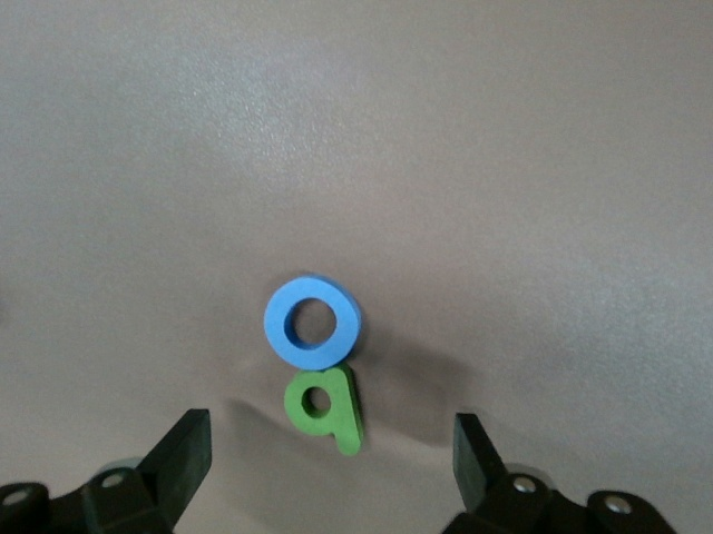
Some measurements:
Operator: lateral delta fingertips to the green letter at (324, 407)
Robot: 0.3 cm to the left
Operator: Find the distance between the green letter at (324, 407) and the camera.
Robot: 16.0 cm
